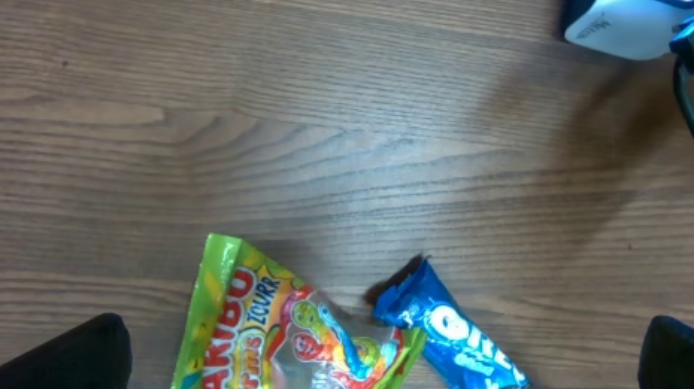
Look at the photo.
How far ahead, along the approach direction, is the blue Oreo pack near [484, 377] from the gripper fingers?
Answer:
Something like 179 millimetres.
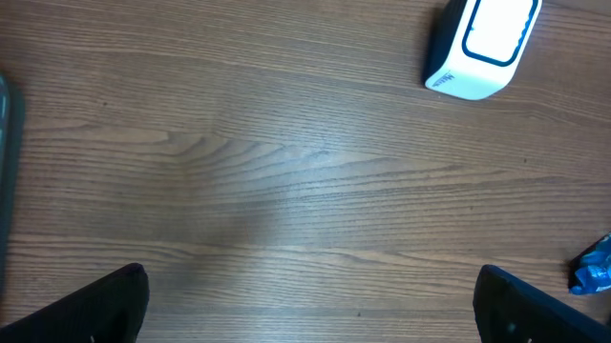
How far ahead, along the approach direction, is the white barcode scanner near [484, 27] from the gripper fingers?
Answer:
Something like 310 millimetres.
